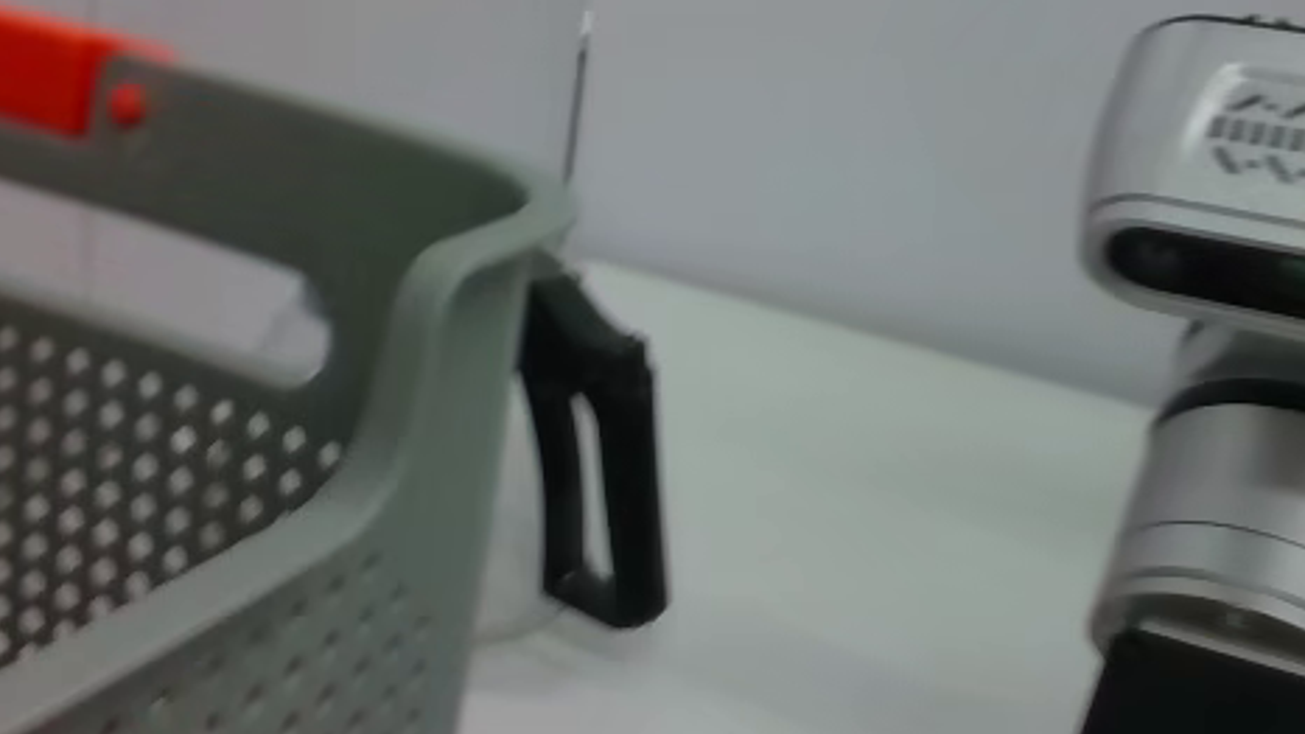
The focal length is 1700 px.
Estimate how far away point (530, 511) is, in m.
0.607
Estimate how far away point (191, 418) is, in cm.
38.3
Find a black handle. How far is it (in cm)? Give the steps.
Location: (572, 351)
Opposite edges: (582, 285), (604, 623)
Apparent size = sqrt((604 - 582)^2 + (623 - 285)^2) = 339 px
True size: about 10.3 cm
Distance from the camera = focal length * true size / apparent size = 1700 * 10.3 / 339 = 51.7 cm
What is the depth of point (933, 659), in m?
0.566
